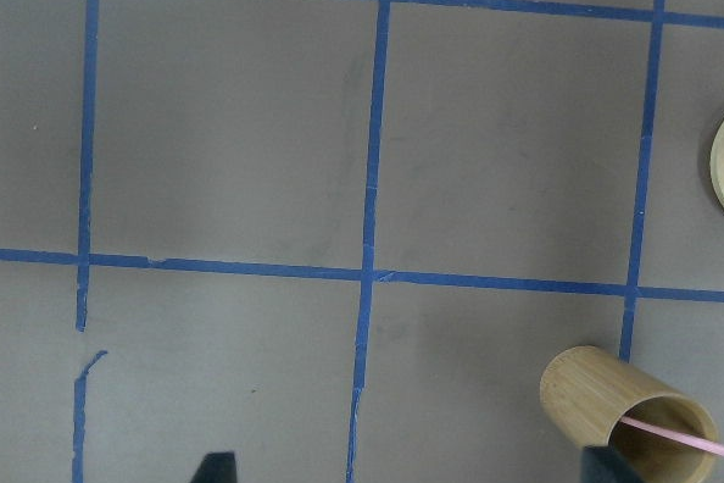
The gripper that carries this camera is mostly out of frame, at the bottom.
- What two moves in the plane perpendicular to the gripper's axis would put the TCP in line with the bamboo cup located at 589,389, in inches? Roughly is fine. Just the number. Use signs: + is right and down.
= (6, 3)
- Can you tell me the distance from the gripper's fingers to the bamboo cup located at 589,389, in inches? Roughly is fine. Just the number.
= 13
